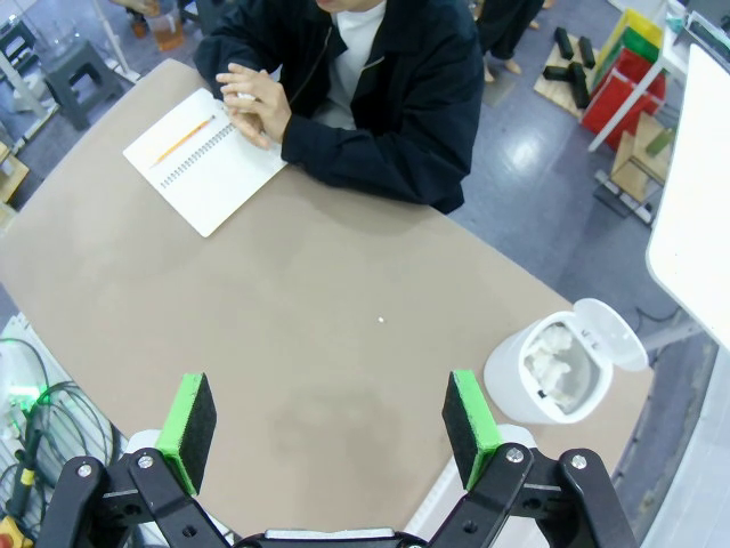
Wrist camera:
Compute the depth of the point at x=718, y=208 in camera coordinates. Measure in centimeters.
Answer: approx. 77.2 centimeters
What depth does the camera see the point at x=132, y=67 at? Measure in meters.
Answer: approx. 1.867 meters
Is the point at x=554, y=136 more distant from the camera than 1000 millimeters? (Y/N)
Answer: Y
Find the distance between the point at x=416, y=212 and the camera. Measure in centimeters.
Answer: approx. 68.0 centimeters
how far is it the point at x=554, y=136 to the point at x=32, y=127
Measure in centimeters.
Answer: approx. 281.8 centimeters
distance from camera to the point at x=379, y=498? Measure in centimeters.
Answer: approx. 54.1 centimeters
